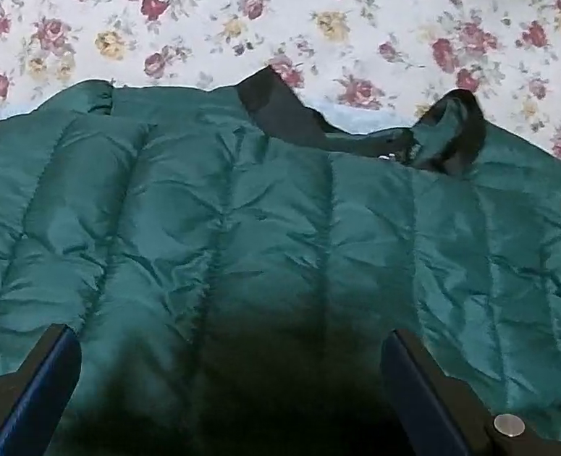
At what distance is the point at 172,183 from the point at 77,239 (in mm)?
55

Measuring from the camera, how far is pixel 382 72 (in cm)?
33.5

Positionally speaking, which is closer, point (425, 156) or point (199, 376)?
point (199, 376)

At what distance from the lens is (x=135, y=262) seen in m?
0.20

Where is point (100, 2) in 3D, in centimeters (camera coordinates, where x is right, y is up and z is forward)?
(-14.7, 19.1, 31.9)

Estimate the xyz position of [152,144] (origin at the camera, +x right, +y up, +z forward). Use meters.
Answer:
(-0.068, 0.045, 0.229)

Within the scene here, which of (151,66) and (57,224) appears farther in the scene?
(151,66)

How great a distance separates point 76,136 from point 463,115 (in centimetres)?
25.6

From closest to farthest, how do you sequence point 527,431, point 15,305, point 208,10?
point 527,431 < point 15,305 < point 208,10

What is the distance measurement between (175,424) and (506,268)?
0.628 ft

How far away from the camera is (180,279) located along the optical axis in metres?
0.20

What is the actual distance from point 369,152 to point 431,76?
125 millimetres

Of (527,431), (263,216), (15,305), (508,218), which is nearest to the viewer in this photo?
(527,431)

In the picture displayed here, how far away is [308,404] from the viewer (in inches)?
6.92

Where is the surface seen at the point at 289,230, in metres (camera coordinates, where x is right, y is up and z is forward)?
(0.004, -0.001, 0.216)

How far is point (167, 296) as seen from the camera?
19.5cm

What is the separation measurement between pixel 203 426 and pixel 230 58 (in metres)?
0.27

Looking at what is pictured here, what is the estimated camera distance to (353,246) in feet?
0.71

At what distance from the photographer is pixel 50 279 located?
0.19 metres

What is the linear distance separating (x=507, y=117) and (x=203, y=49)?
0.860 ft

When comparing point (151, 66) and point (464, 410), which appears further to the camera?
point (151, 66)

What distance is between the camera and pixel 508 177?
0.935ft

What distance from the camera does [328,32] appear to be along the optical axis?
0.33 metres
